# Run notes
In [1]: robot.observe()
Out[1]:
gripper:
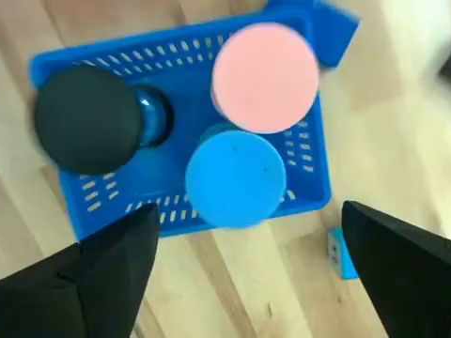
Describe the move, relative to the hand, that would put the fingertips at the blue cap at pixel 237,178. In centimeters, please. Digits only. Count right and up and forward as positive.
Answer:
(-0.7, 0.4, 2.8)
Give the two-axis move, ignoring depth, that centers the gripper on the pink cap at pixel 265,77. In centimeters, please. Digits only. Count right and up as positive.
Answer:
(0.5, 4.6)
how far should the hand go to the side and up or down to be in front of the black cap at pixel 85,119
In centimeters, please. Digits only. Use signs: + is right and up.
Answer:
(-7.0, 2.9)
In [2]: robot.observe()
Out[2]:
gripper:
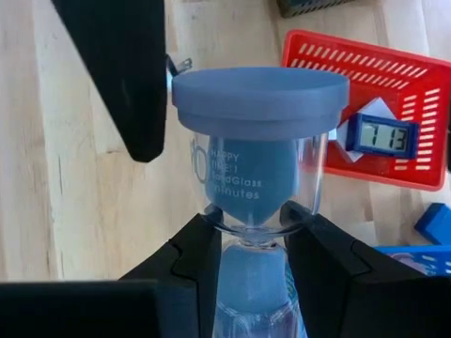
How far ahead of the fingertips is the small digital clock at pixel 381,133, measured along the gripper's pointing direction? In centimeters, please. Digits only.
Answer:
17.8
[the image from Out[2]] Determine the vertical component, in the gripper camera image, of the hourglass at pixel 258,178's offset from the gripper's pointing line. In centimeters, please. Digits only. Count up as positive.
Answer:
2.8
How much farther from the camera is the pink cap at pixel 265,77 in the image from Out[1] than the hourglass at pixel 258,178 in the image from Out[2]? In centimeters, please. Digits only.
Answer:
5.5
